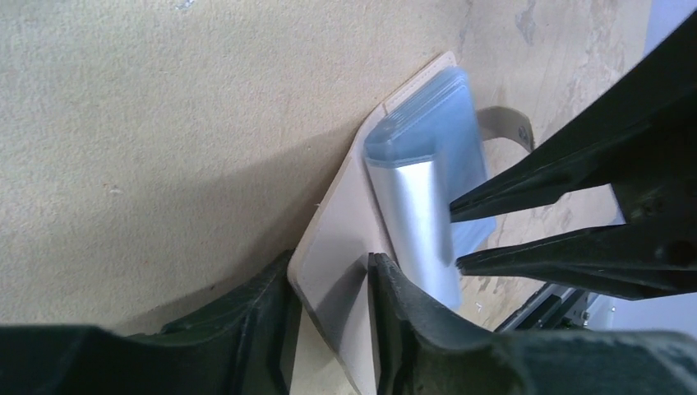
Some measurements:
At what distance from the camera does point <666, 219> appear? Point <666, 219> sits 4.3 in from the camera.
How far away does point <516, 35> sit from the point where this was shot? The depth of point <516, 35> is 9.6 in.
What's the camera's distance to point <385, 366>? From the viewpoint of this photo, point <385, 366> is 3.8 in away.
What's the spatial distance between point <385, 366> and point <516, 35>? As the crow flies, point <385, 366> to point <516, 35> is 9.5 in.
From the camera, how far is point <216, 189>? Point <216, 189> is at a depth of 4.9 in.
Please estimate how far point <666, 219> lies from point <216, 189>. The Euclidean distance from point <666, 219> to point <216, 189> measures 5.8 in.
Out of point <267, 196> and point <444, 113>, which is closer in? In the comparison between point <267, 196> and point <444, 113>, the closer to the camera is point <267, 196>.
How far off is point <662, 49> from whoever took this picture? In this image, the depth of point <662, 49> is roughly 4.3 in.
